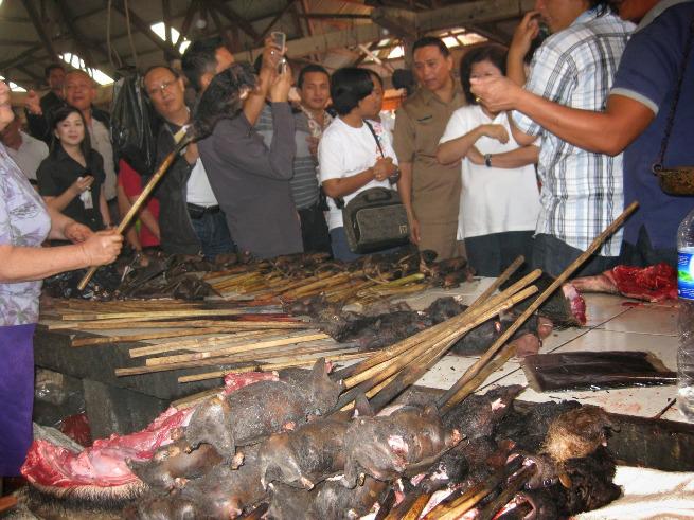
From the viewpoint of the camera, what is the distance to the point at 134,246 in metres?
6.60

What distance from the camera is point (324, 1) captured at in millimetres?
16016

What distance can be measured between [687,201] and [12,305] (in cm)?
339

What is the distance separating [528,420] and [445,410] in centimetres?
26

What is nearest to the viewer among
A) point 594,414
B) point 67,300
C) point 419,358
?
point 594,414

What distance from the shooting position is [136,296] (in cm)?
425

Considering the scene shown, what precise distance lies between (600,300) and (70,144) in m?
5.40

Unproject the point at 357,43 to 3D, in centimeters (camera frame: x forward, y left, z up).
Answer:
(1112, -22, 440)

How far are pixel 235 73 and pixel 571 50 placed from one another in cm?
223

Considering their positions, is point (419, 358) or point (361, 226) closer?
point (419, 358)

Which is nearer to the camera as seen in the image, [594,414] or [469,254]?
[594,414]

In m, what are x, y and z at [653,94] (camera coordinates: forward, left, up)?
(2.51, -1.41, 0.76)

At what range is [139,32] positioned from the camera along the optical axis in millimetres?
14555

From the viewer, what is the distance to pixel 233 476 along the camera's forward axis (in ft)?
4.91

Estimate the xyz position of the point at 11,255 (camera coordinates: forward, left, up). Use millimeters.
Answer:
(2521, 1552, 20)

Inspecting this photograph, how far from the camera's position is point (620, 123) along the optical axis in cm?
253

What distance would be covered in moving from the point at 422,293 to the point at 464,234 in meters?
1.31

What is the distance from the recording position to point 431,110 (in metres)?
5.54

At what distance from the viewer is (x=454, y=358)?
2434 millimetres

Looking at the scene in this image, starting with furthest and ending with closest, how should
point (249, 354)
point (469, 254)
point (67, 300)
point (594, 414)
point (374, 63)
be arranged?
point (374, 63), point (469, 254), point (67, 300), point (249, 354), point (594, 414)

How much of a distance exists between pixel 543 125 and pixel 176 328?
7.30ft

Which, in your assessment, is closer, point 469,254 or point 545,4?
point 545,4

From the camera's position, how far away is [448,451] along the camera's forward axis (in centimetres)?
159
